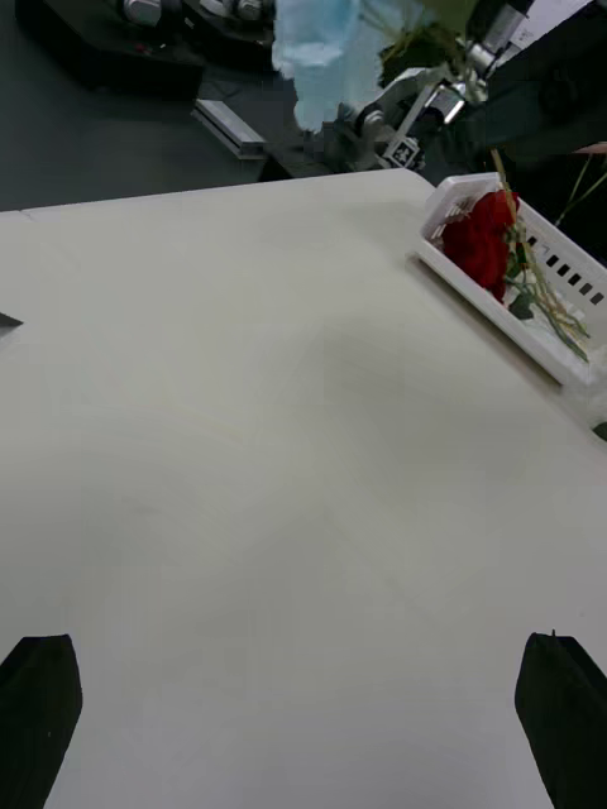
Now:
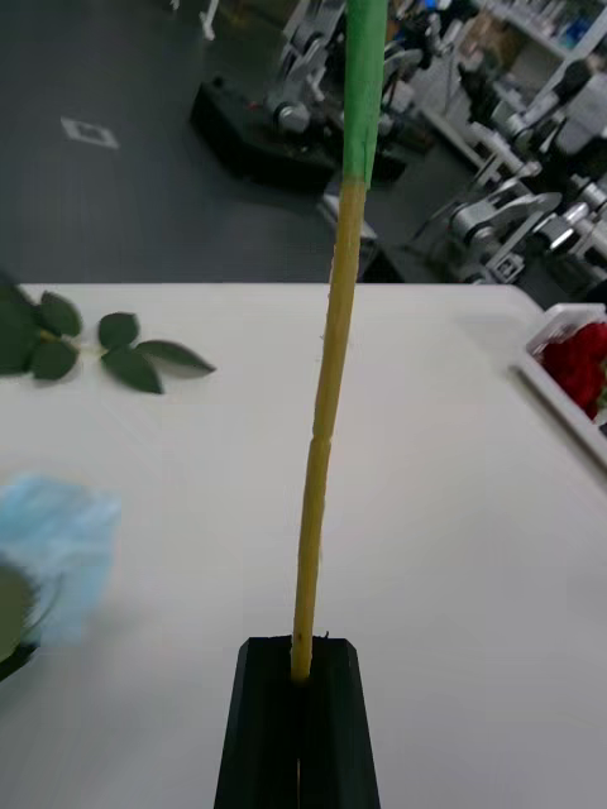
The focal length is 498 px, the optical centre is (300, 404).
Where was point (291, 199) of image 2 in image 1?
[160, 108]
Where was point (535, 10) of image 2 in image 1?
out of view
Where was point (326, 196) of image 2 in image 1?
[200, 101]
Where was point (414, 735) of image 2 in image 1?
[331, 717]
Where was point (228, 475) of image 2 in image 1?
[49, 459]
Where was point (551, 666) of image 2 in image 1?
[483, 582]
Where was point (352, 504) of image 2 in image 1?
[228, 457]
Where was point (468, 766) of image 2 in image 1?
[399, 730]
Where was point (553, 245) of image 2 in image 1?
[446, 121]
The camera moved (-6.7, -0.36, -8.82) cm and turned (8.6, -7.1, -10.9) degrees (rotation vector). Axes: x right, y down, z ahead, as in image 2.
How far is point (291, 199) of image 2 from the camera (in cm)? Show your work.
Same point in image 1: (160, 108)
Lens distortion: small
With the camera's turn undone = (160, 108) rotated by (-8.6, 7.1, 10.9) degrees = (278, 193)
Shift in x = 278 - 291 = -13 px
Pixels from centre = 278 - 300 = -22 px
Depth = (focal length · move right - pixels from centre · move ahead) / shift = (498 · (-6.7) - (-22) · (-8.82)) / (-13) = (-3336.6 - 194.04) / (-13) = -3530.64 / (-13) = 271.6 cm
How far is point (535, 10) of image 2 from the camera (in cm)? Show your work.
Same point in image 1: out of view, so can't triangulate
Depth ≈ 504.2 cm
